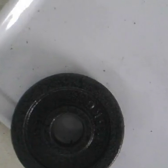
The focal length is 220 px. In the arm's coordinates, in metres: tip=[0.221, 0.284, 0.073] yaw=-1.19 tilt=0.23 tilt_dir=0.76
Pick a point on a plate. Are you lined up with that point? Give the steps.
Plate: at (67, 129)
Going straight down, the gripper lands at: (86, 125)
Offset right in the image ~ -0.017 m
Offset up in the image ~ -0.006 m
Image right, in the arm's axes = (cos(yaw), sin(yaw)) = (cos(-1.19), sin(-1.19)) = (0.372, -0.928)
Image up, in the arm's axes = (-sin(yaw), cos(yaw)) = (0.928, 0.372)
Move = offset right * image right + offset up * image up = -0.017 * (0.372, -0.928) + (-0.006) * (0.928, 0.372) = (-0.012, 0.014) m
Target = tip + move = (0.221, 0.284) + (-0.012, 0.014) = (0.209, 0.298) m
Distance to move = sqrt((-0.012)**2 + 0.014**2) = 0.018 m
Lined up (within 0.02 m)? 0.018 < 0.02, so yes
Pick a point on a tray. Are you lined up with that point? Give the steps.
Tray: at (154, 57)
Going straight down, the gripper lands at: (86, 125)
Offset right in the image ~ 0.056 m
Offset up in the image ~ 0.056 m
Image right, in the arm's axes = (cos(yaw), sin(yaw)) = (cos(-1.19), sin(-1.19)) = (0.372, -0.928)
Image up, in the arm's axes = (-sin(yaw), cos(yaw)) = (0.928, 0.372)
Move = offset right * image right + offset up * image up = 0.056 * (0.372, -0.928) + 0.056 * (0.928, 0.372) = (0.073, -0.031) m
Target = tip + move = (0.221, 0.284) + (0.073, -0.031) = (0.294, 0.253) m
Distance to move = sqrt(0.073**2 + (-0.031)**2) = 0.079 m
Lined up (within 0.02 m)? 0.079 >= 0.02, so no
